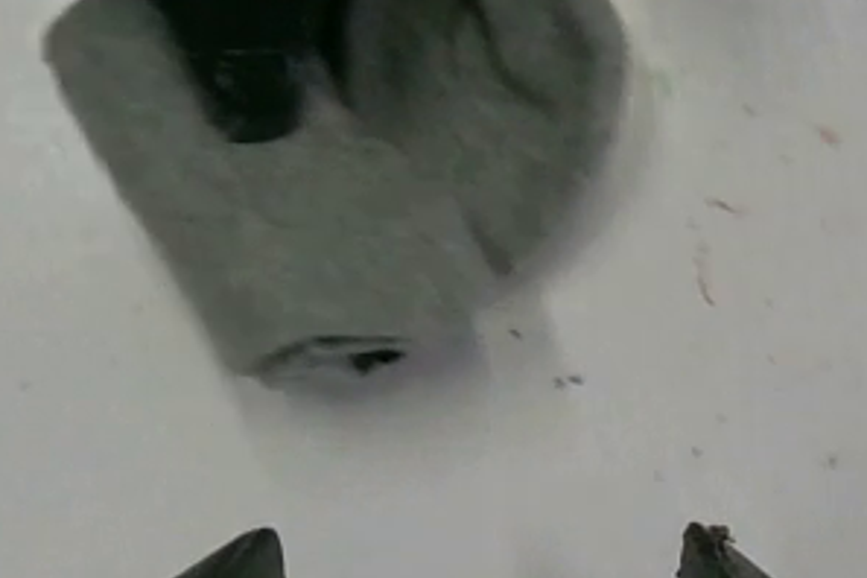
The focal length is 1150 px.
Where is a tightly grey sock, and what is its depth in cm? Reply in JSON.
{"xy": [340, 246], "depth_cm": 21.0}
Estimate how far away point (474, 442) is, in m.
0.26
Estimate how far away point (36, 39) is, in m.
0.25
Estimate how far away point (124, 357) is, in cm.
25.7
